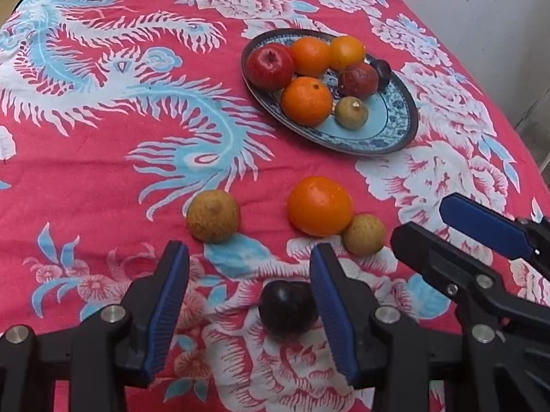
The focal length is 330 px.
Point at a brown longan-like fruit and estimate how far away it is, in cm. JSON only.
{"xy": [213, 216], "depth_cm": 15.0}
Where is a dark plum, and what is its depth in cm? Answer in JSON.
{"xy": [287, 307], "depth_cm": 12.7}
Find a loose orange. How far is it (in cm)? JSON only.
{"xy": [319, 205], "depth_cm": 16.0}
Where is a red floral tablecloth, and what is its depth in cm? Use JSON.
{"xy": [55, 141], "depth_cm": 17.8}
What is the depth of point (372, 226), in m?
0.17
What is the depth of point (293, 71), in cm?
21.3
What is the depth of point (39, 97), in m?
0.20
